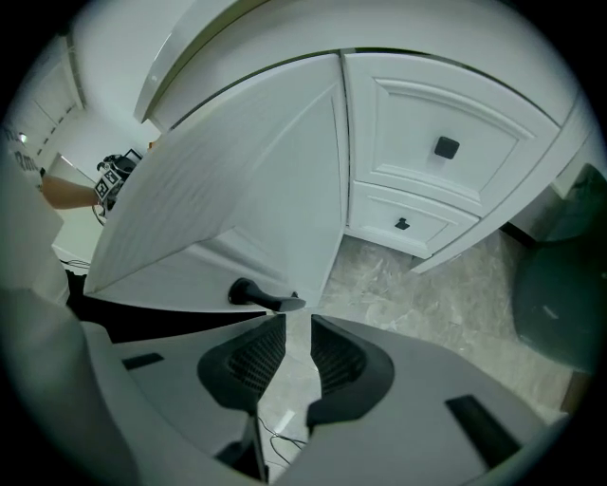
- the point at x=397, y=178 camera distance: 21.2 centimeters
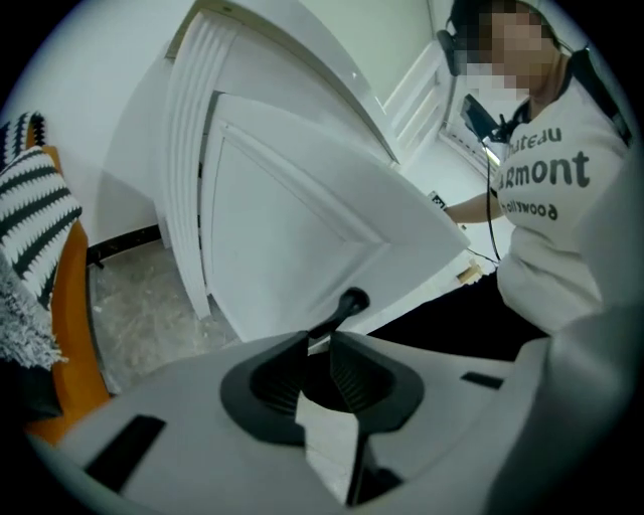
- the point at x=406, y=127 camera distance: 165.6 centimeters
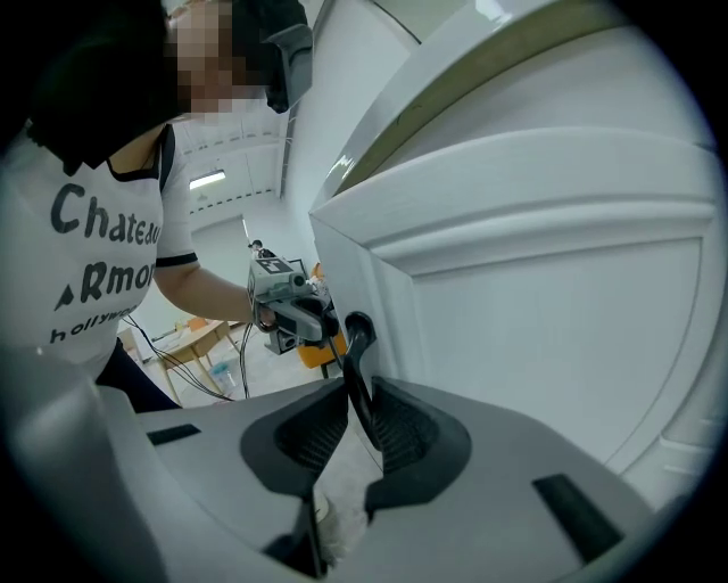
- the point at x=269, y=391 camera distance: 94.0 centimeters
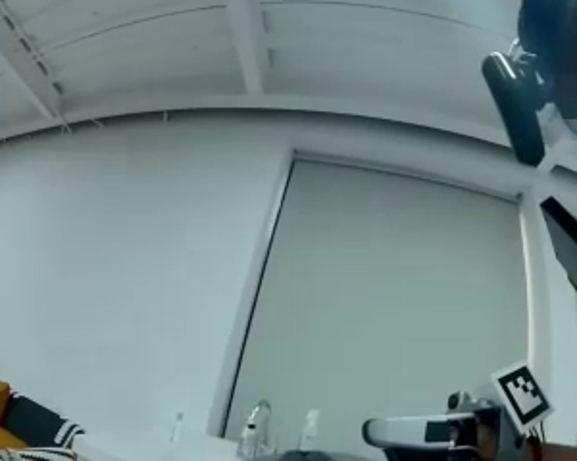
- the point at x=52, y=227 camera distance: 161.3 centimeters
